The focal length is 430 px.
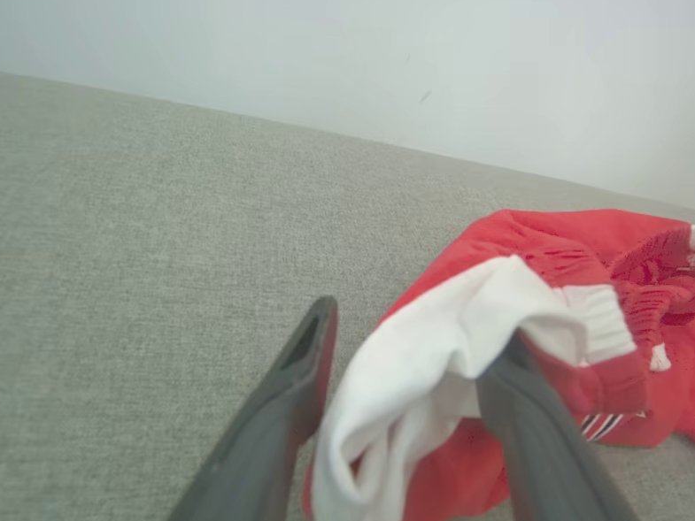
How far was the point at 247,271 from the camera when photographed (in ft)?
0.640

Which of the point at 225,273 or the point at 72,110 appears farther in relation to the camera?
the point at 72,110

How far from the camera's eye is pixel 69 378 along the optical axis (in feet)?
0.467

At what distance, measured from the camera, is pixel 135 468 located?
12.7cm

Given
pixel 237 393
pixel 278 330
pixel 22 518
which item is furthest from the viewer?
pixel 278 330

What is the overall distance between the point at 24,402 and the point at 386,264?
0.504 ft

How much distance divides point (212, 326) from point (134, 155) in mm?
131

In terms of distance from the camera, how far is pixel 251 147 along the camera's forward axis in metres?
0.295

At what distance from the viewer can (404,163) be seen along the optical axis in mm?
344

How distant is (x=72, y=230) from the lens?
191mm

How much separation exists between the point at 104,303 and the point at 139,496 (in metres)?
0.074

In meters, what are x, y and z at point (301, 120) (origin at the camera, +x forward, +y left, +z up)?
(0.516, 0.051, 0.159)

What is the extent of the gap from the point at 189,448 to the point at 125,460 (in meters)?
0.017

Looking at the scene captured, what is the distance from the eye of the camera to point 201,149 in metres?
0.271

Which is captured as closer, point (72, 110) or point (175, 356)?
point (175, 356)

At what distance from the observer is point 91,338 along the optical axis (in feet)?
0.507

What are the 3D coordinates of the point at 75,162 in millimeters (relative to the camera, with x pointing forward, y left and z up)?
(232, 135, 49)

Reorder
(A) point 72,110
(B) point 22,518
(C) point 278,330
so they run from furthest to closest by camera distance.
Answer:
(A) point 72,110 > (C) point 278,330 > (B) point 22,518

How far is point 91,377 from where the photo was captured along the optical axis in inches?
5.67

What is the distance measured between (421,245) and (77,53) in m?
0.414

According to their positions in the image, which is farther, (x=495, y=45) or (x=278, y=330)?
(x=495, y=45)

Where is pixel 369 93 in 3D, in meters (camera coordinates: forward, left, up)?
(0.506, -0.027, 0.190)

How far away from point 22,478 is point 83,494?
17 mm
